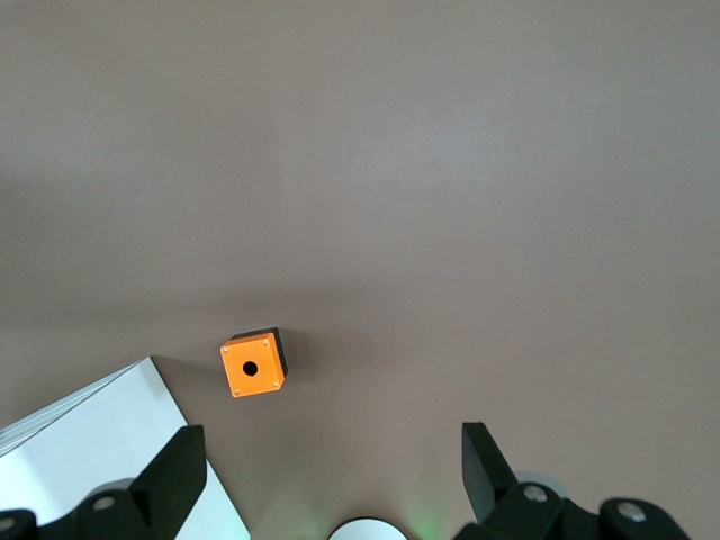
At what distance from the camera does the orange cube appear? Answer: 63.0 centimetres.
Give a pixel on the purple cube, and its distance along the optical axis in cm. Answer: Purple cube not found.
